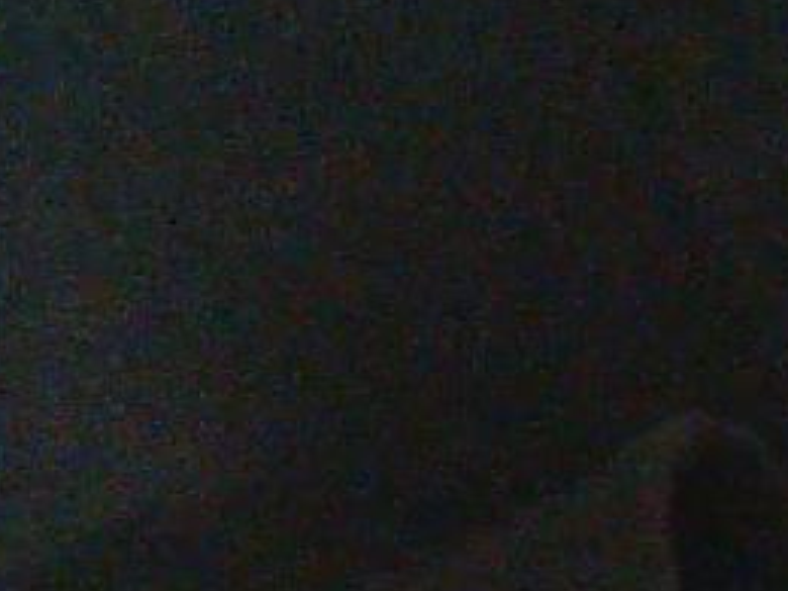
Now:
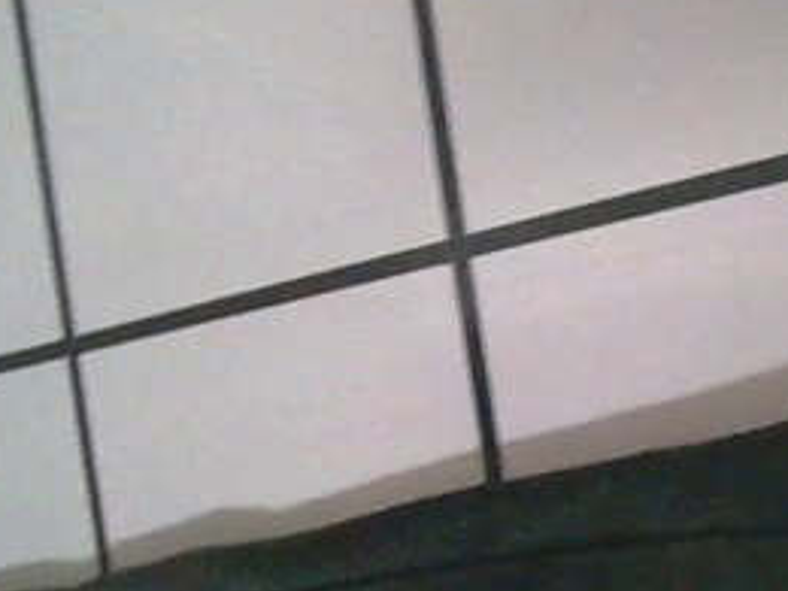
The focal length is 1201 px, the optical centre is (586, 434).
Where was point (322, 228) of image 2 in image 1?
out of view
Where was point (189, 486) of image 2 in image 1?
out of view
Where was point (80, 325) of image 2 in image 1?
out of view
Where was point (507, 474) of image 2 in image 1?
out of view
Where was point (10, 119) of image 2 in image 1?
out of view
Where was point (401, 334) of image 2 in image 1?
out of view
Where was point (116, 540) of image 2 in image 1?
out of view
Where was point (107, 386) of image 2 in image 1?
out of view
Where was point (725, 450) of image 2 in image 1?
out of view
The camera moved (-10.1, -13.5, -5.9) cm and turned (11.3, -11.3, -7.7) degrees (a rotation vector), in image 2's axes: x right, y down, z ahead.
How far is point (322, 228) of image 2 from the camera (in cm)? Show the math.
Match in image 1: out of view, so can't triangulate
Estimated depth ≈ 21.7 cm
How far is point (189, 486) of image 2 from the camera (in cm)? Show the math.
Match in image 1: out of view, so can't triangulate
Estimated depth ≈ 23.7 cm
